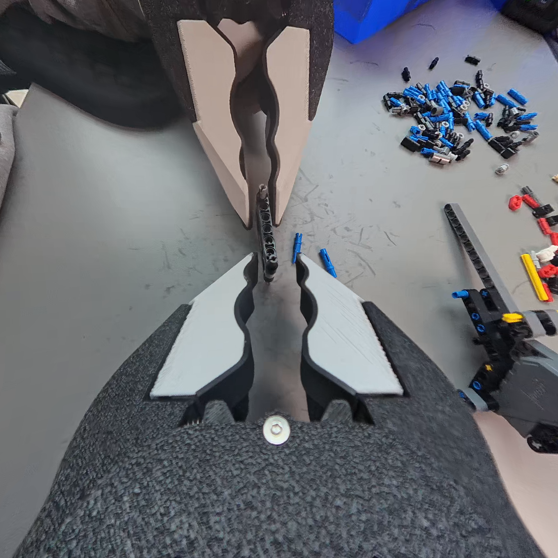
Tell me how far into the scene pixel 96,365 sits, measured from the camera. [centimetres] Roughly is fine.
14 cm
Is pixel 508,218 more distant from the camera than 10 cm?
Yes
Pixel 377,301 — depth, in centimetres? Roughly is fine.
17 cm
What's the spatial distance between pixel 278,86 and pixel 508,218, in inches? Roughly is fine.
9 in
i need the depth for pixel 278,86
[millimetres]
129 mm
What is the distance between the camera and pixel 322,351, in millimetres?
74 mm
